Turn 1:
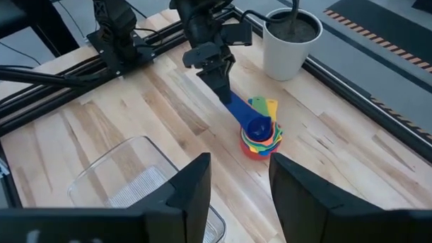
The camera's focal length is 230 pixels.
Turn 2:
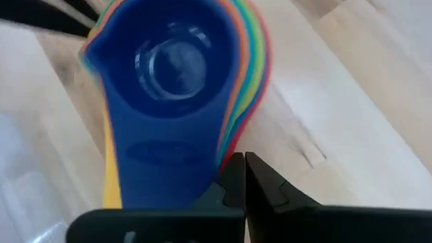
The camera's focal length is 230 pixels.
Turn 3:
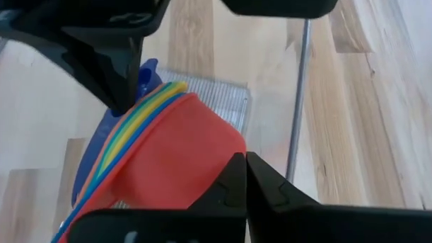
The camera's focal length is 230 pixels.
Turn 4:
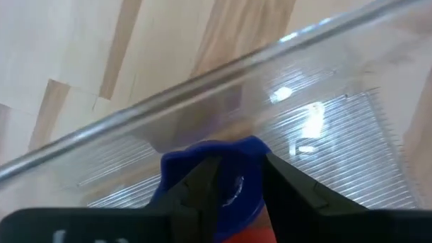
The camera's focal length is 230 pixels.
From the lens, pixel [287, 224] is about 7.4 centimetres away.
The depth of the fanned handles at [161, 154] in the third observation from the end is 10.3 centimetres.
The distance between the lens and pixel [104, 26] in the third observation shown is 8.2 centimetres.
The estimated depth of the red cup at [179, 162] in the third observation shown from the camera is 12.3 centimetres.
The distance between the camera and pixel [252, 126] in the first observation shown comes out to 44.8 centimetres.
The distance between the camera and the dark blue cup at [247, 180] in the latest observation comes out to 11.1 centimetres.
